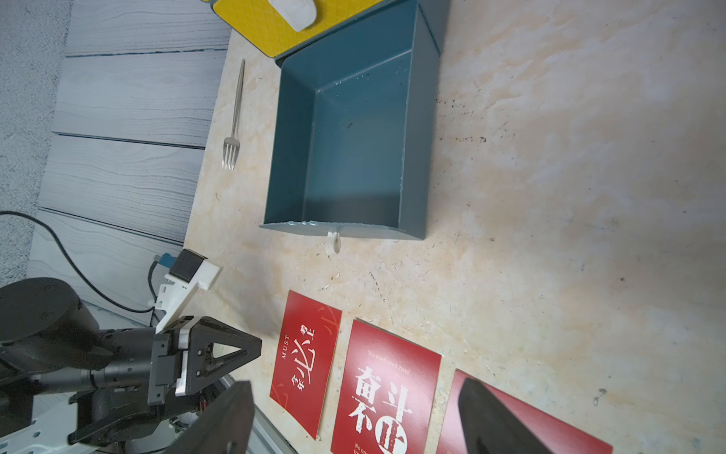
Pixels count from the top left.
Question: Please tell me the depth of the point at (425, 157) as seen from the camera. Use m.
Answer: 0.241 m.

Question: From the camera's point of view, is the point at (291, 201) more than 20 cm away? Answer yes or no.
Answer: Yes.

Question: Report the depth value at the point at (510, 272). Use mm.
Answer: 203 mm.

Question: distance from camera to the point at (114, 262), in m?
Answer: 0.581 m.

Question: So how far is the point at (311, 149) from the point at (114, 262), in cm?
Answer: 56.7 cm.

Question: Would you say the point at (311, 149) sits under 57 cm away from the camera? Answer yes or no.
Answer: Yes.

